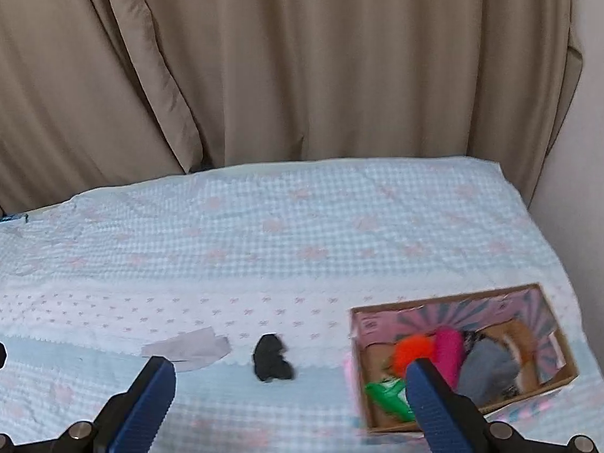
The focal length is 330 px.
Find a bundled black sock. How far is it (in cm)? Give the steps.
Position in the image: (270, 366)
Edge pixels: (268, 333), (275, 378)
Span in pixels = sqrt((275 - 268)^2 + (378 - 333)^2) = 46 px
Actual span: about 7.1 cm
Distance = focal length * actual span / span in pixels = 330 * 7.1 / 46 = 50.9 cm
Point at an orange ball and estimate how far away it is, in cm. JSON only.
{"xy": [415, 347], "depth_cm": 41.4}
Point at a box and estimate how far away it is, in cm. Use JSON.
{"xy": [520, 313], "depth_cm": 43.7}
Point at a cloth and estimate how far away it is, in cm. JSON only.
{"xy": [196, 349], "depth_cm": 52.8}
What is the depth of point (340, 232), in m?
0.644
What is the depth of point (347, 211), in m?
0.669
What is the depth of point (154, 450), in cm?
42.0
